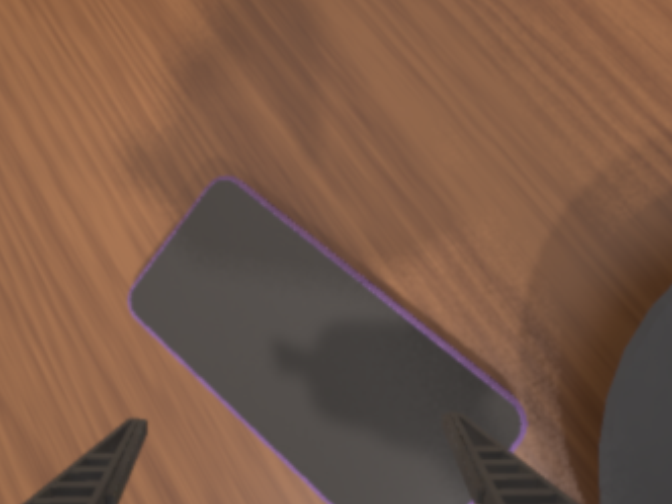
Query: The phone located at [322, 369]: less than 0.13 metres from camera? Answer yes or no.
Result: No
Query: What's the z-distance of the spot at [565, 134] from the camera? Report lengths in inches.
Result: Around 7.9 inches.
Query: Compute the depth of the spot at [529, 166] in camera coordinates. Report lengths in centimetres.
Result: 20.2 centimetres or so.
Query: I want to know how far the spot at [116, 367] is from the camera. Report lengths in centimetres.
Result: The spot at [116, 367] sits about 22.5 centimetres away.
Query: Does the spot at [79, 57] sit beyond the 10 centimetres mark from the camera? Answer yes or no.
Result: Yes
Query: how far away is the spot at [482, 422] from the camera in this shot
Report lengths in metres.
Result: I'd estimate 0.196 metres.
